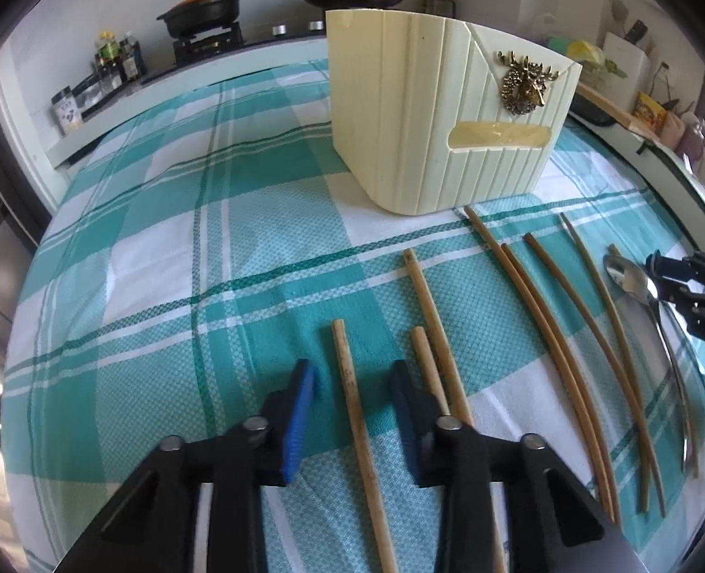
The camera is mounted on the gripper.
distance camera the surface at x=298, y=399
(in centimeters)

Looks like 9.1 cm.

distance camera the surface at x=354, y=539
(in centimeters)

Looks like 8.1 cm.

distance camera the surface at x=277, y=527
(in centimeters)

Looks like 8.3 cm.

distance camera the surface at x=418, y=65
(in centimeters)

Looks like 9.9 cm.

